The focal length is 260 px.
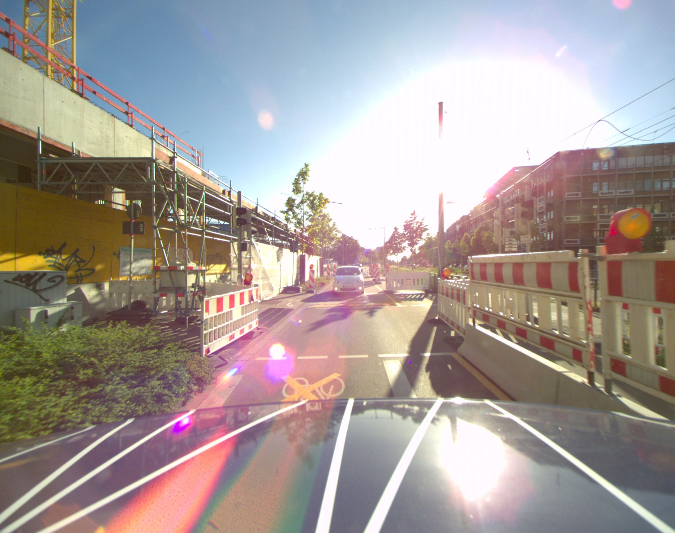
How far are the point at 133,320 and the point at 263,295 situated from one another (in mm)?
4961

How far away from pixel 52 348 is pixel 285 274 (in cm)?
1069

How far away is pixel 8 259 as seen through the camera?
549 cm

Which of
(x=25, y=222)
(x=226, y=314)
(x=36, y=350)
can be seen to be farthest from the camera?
(x=25, y=222)

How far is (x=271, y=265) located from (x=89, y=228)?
6.19 metres

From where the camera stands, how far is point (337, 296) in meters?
13.9

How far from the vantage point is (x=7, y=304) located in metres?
3.60

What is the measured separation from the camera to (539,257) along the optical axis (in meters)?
52.4

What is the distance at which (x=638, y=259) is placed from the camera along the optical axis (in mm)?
41910

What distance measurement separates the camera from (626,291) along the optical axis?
5.51ft

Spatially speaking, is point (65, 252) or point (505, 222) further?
point (505, 222)

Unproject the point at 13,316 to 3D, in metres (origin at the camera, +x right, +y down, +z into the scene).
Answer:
(-4.16, 0.65, 3.66)

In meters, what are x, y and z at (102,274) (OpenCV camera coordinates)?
(-6.18, 0.21, 7.37)

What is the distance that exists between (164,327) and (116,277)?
2264 millimetres

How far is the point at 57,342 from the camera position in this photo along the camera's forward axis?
151 inches

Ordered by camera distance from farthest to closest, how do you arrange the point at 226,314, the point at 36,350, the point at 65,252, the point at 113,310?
the point at 113,310, the point at 65,252, the point at 226,314, the point at 36,350

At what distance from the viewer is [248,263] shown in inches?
388

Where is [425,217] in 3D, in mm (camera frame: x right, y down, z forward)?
(7704, -4235, 22293)

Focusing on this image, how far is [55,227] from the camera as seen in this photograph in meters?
6.22

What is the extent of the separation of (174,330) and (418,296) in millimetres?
9719

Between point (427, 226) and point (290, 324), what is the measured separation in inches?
704

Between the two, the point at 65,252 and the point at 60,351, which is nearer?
the point at 60,351

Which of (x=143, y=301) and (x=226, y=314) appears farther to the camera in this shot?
(x=143, y=301)
